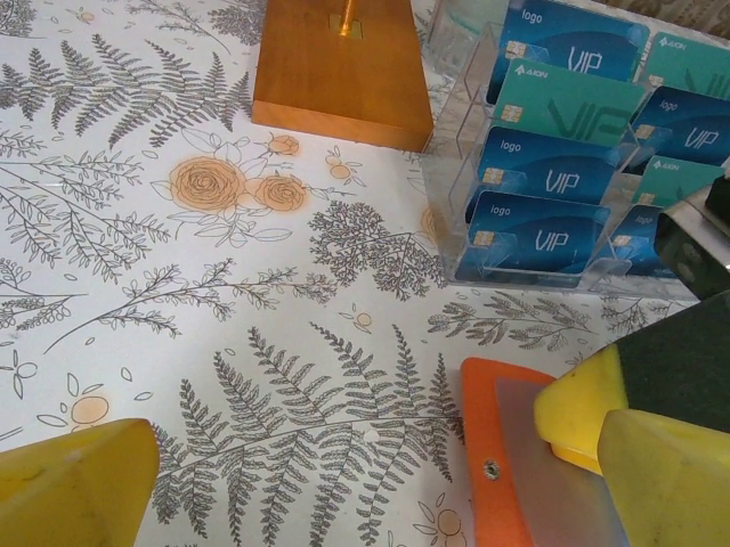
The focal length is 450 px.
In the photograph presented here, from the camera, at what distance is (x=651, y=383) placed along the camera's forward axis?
124 mm

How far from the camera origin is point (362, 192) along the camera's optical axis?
27.7cm

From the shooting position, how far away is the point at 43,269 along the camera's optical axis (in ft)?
0.655

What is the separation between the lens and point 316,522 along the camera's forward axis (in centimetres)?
17.7

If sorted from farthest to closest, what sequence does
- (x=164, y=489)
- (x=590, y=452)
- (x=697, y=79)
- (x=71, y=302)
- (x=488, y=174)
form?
(x=697, y=79)
(x=488, y=174)
(x=71, y=302)
(x=164, y=489)
(x=590, y=452)

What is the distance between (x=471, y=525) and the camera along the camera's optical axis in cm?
19.2

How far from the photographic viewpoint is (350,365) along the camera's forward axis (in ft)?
0.708

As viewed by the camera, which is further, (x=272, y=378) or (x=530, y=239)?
(x=530, y=239)

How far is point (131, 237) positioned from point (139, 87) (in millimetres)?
114

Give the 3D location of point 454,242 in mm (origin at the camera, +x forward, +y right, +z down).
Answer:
(252, 49, -18)

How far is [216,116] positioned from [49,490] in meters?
0.253

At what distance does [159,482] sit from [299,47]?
27.8 cm

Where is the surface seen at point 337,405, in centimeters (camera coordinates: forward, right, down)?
(20.4, -1.5, 6.0)

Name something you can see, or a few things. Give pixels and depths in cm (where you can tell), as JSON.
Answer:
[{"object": "card holder", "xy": [485, 456], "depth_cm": 18.9}, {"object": "clear tiered rack", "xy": [456, 125]}]

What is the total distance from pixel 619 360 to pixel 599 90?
175 millimetres

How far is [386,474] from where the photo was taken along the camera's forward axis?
19.4cm

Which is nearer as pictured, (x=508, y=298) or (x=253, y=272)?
(x=253, y=272)

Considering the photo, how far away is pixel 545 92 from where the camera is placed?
0.235 meters
